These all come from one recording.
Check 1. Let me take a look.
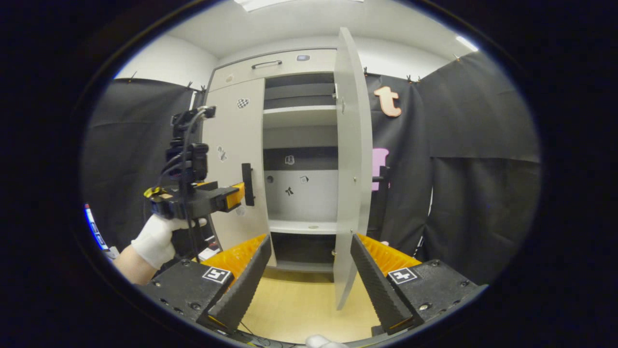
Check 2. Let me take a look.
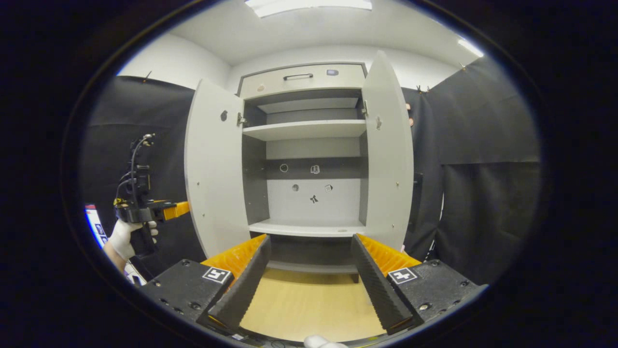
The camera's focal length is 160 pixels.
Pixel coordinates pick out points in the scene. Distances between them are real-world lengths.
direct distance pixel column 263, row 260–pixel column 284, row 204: 62.2cm
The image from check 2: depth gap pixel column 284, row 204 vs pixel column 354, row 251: 60.0cm
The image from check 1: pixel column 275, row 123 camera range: 52.7cm
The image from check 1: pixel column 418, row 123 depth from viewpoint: 63.5cm
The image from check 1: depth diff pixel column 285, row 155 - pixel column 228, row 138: 23.5cm
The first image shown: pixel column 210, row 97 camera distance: 39.2cm
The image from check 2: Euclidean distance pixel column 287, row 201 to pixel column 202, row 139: 49.9cm
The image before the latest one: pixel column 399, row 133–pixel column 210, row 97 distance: 85.1cm
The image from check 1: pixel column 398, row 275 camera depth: 5.7cm
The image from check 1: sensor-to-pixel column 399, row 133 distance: 65.1cm
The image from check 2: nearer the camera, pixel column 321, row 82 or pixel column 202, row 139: Pixel column 202, row 139
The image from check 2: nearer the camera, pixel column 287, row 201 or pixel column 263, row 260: Pixel column 263, row 260
